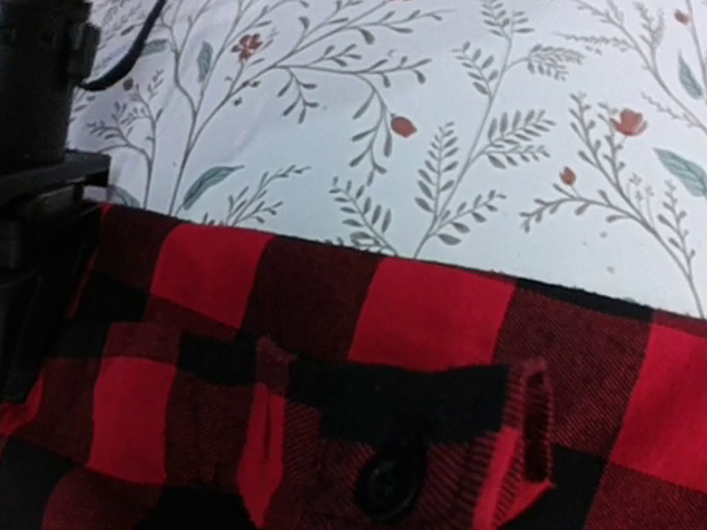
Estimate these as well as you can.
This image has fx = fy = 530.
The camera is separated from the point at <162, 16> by 259 mm.
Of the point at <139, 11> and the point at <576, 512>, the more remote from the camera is the point at <139, 11>.
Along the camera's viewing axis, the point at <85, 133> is 238 mm out.
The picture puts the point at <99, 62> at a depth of 261 mm.
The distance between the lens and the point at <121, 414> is 157 mm.
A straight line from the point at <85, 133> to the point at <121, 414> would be 152 mm long.
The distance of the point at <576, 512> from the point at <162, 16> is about 296 mm.
